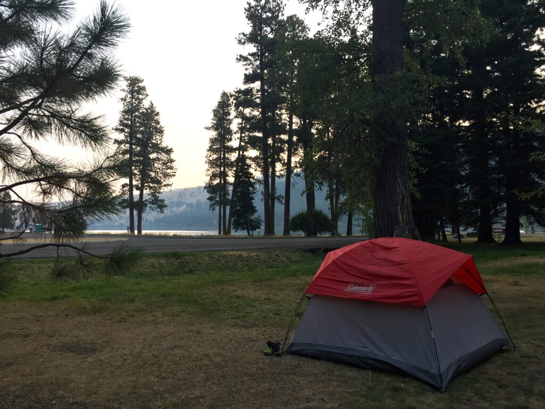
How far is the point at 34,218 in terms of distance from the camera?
4.80 m

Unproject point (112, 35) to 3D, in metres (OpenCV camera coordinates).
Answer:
(-1.86, -1.95, 4.89)

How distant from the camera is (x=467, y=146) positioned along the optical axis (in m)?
27.6

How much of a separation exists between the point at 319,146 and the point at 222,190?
39.7 metres

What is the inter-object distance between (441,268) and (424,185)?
20.7 m

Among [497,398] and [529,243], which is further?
[529,243]

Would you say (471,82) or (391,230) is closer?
(391,230)

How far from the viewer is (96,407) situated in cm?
477

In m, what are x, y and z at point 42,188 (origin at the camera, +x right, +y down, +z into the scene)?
(-2.62, -0.18, 4.82)

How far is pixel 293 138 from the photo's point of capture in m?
39.2

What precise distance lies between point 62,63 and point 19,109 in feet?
2.29

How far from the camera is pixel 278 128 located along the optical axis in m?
36.7

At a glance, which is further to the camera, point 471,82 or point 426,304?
point 471,82

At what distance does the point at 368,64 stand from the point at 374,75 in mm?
948

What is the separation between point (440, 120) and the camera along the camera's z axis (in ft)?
94.1

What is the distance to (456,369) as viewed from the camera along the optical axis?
5746mm

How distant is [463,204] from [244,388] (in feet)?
80.2

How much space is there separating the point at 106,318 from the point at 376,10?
33.4 feet

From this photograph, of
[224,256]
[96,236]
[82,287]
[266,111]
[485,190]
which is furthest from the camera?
[266,111]

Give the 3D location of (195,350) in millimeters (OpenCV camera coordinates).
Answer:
(-1264, 2392, 6953)

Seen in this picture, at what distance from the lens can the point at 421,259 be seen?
6.30 meters

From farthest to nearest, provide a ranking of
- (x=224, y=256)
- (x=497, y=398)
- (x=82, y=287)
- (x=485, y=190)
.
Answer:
(x=485, y=190) → (x=224, y=256) → (x=82, y=287) → (x=497, y=398)

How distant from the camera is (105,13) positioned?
4723mm
